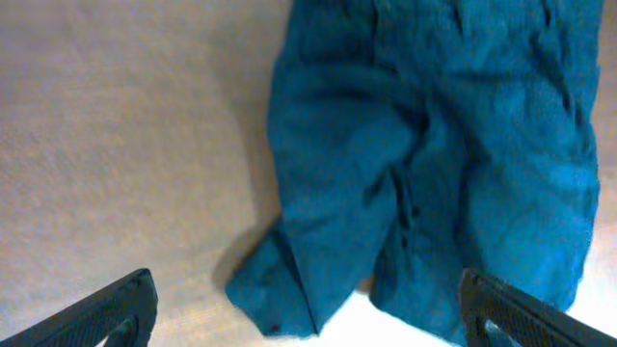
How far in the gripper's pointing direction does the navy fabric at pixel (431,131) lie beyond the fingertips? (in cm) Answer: 23.9 cm
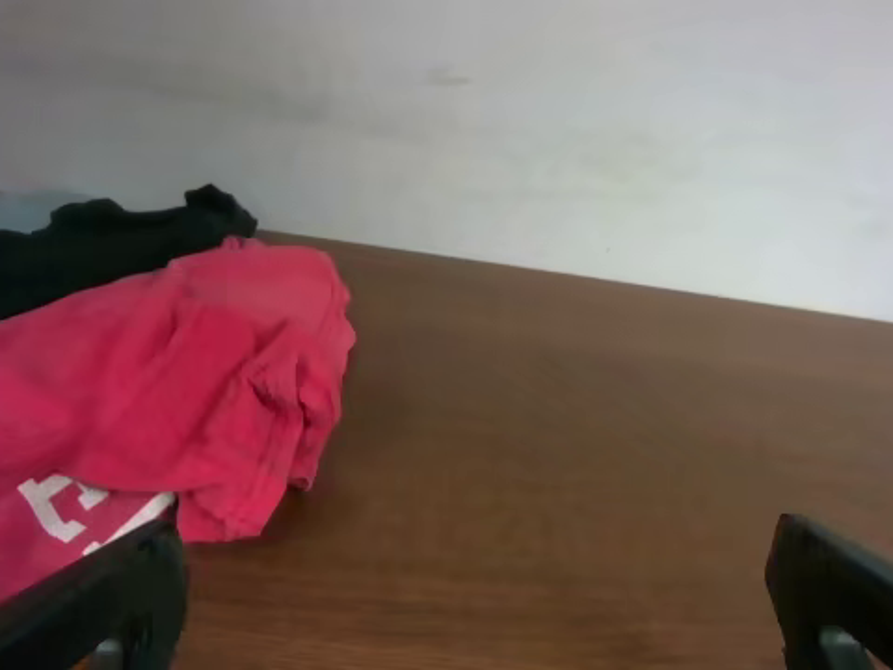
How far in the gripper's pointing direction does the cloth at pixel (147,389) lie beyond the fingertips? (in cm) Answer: 18.0 cm
